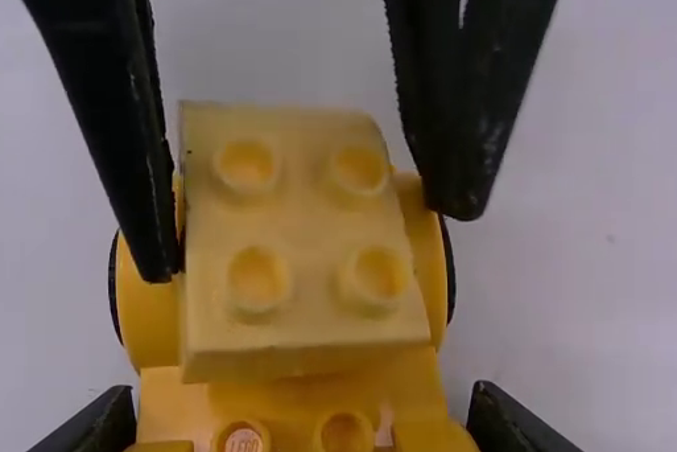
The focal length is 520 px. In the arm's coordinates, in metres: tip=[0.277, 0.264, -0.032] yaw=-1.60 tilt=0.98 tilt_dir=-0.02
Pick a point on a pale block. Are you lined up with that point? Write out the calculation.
Pale block: at (288, 225)
Where the gripper would land if it went straight down: (304, 414)
Gap right in the image ≈ -0.002 m
Gap up in the image ≈ 0.019 m
Image right, in the arm's axes = (cos(yaw), sin(yaw)) = (cos(-1.60), sin(-1.60)) = (-0.029, -1.000)
Image up, in the arm's axes = (-sin(yaw), cos(yaw)) = (1.000, -0.029)
Move = gap right * image right + gap up * image up = -0.002 * (-0.029, -1.000) + 0.019 * (1.000, -0.029) = (0.019, 0.001) m
Goal = tip + move = (0.277, 0.264) + (0.019, 0.001) = (0.296, 0.265) m
Distance to move = sqrt(0.019^2 + 0.001^2) = 0.019 m
Lined up (within 0.02 m)? 0.019 < 0.02, so yes
